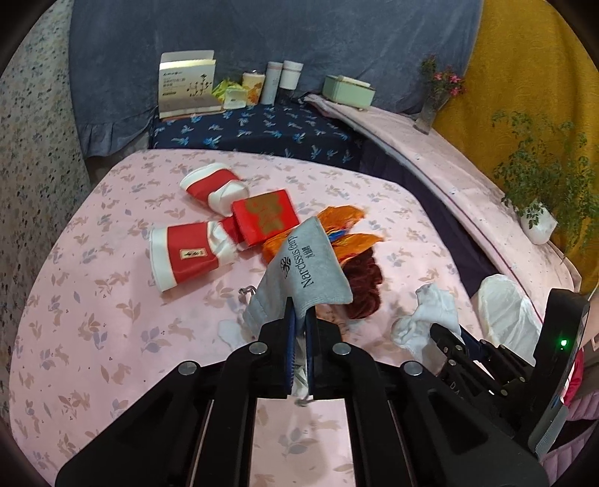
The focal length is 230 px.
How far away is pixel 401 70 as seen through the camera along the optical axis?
2.801ft

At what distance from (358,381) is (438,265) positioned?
0.355 meters

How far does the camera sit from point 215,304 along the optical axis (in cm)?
22.4

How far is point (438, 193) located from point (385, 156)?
32.4 centimetres

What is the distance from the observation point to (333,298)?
12.6cm

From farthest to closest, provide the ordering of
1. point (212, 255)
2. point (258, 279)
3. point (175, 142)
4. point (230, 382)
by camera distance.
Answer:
point (175, 142)
point (258, 279)
point (212, 255)
point (230, 382)

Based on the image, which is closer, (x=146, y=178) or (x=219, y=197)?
(x=219, y=197)

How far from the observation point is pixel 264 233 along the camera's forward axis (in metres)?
0.268

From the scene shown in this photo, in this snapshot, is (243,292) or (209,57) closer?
(243,292)

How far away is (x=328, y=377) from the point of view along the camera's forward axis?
0.071m

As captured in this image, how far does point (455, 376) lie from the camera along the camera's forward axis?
109 mm

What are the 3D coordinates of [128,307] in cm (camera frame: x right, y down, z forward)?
(-18.6, 6.9, 19.2)

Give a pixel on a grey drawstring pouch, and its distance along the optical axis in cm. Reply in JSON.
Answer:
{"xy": [303, 268], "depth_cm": 14.1}

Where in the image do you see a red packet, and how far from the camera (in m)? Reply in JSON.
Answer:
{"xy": [266, 217], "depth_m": 0.276}

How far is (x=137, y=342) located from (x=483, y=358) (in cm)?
33.0

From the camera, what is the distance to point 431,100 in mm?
880

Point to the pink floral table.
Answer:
(94, 318)

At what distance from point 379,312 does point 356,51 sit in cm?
108.5

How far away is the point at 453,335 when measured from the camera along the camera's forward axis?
0.514 ft

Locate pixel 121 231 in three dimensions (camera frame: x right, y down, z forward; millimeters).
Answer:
(-252, -17, 253)
